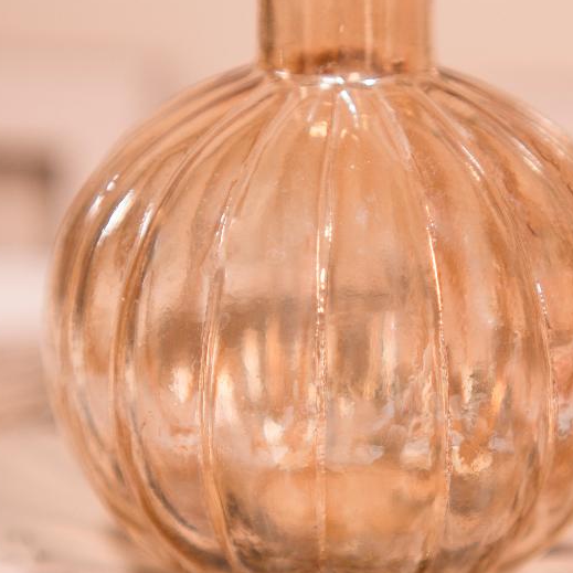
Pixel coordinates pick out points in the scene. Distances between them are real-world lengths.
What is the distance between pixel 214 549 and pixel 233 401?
1.4 inches

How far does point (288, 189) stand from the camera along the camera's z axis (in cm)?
29

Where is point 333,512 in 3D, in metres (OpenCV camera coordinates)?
(0.01, 0.04, 0.28)

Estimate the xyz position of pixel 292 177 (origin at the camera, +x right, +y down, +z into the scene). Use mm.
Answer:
(1, -22, 287)

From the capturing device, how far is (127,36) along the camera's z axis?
64cm

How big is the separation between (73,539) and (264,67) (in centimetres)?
13

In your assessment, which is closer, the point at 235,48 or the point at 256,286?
the point at 256,286

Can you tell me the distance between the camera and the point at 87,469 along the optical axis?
0.31 meters

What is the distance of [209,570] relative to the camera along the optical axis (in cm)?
30

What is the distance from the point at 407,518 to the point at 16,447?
166mm

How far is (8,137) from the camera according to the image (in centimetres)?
64

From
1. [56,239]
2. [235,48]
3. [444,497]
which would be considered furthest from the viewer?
[235,48]

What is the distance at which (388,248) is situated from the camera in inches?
11.0

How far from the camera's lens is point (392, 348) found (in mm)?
273

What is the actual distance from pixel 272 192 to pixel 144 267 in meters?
0.03

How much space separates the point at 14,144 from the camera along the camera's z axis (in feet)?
2.11

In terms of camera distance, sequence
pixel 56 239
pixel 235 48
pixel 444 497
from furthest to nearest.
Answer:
pixel 235 48 > pixel 56 239 > pixel 444 497

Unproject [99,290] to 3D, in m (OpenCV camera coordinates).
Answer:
(-0.04, 0.00, 0.30)

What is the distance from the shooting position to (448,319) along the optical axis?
28 centimetres

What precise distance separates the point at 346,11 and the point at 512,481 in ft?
0.34

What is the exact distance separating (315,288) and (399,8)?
7 cm
